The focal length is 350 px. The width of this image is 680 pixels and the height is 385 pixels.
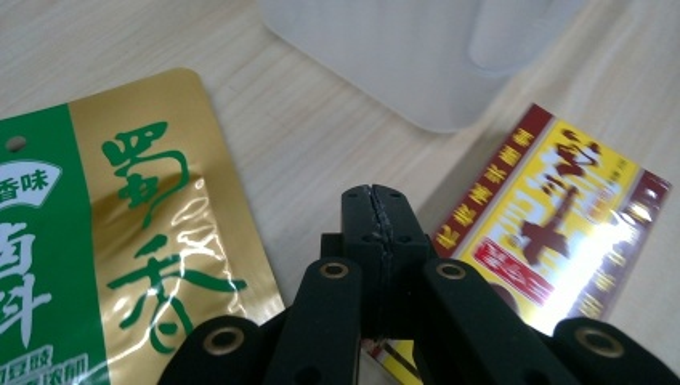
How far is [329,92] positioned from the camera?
176 millimetres

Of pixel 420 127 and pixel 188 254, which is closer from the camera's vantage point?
pixel 188 254

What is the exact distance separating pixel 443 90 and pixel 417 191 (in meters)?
0.04

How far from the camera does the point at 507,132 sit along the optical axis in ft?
0.55

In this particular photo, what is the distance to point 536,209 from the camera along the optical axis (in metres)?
0.14

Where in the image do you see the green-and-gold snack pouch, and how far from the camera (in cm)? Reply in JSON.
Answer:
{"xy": [121, 241], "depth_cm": 13.4}

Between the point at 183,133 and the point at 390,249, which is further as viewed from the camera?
the point at 183,133

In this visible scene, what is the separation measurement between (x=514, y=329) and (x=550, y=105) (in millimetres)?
157

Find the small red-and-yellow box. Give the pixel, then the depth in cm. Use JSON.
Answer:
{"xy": [552, 225], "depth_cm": 13.3}

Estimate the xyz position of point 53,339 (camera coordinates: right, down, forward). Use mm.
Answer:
(-97, 50, 117)

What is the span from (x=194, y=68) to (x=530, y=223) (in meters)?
0.17

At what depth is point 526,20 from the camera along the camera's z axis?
0.19m

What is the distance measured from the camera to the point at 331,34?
0.526 feet

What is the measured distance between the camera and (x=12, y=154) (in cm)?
14.9

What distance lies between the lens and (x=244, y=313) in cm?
12.9

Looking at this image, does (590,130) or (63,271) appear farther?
(590,130)

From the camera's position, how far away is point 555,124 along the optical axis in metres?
0.15

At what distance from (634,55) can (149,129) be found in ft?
0.83

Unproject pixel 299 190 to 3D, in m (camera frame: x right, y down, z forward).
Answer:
(-0.018, -0.001, 0.154)
